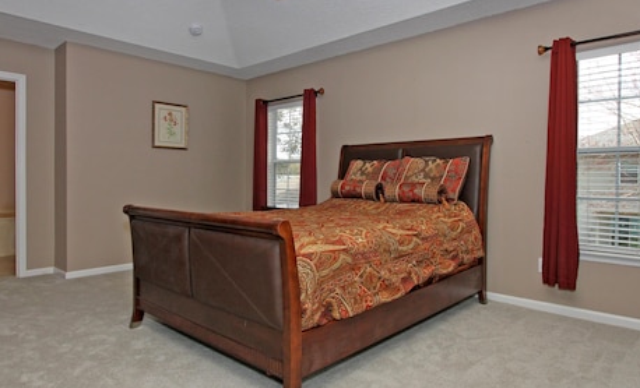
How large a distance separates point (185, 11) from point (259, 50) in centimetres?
93

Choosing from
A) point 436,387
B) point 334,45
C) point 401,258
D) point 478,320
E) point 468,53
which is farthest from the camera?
point 334,45

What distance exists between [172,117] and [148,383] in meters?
4.05

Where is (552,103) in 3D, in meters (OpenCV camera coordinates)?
(1.83, -0.70, 3.48)

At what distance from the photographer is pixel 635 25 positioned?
3.22 m

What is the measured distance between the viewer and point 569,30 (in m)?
3.53

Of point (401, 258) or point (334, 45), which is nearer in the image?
point (401, 258)

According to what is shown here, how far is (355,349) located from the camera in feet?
7.71

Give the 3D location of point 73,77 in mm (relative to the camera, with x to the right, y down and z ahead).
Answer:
(-2636, -1240, 4805)

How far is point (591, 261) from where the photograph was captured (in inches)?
133

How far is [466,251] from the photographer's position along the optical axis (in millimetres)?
3489

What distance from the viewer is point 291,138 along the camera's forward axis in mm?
5935

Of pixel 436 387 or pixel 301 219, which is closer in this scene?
pixel 436 387

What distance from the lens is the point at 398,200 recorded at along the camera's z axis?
3.89m

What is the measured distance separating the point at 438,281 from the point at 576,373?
1.01 meters

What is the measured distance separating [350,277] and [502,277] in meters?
2.18

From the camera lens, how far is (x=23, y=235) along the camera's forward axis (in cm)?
478

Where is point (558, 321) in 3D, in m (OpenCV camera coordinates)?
(1.82, 0.98, 3.31)

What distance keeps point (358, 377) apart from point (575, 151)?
2419 millimetres

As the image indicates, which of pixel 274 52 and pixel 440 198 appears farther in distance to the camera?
pixel 274 52

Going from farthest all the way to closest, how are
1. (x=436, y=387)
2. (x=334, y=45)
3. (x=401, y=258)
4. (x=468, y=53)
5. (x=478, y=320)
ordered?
(x=334, y=45) → (x=468, y=53) → (x=478, y=320) → (x=401, y=258) → (x=436, y=387)

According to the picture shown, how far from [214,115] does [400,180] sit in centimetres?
318

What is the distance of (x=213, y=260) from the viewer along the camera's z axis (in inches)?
93.4
